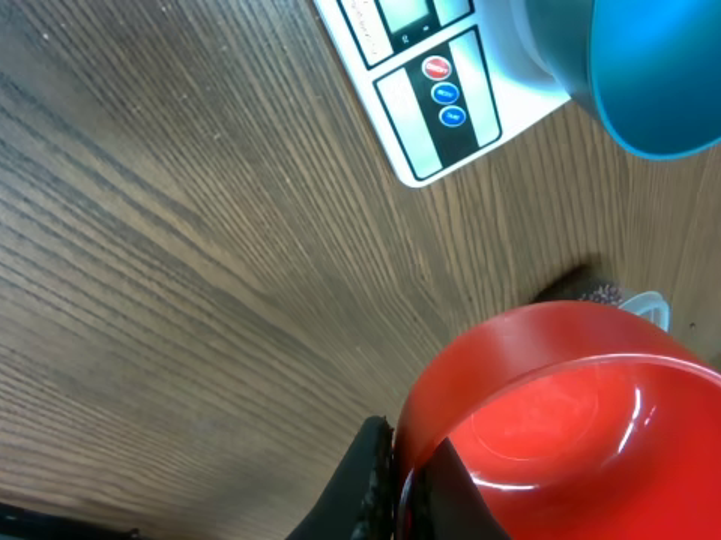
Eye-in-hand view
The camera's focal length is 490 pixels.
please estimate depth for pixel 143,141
around 21.9 cm

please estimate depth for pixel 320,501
around 6.3 cm

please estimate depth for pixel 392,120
around 24.3 cm

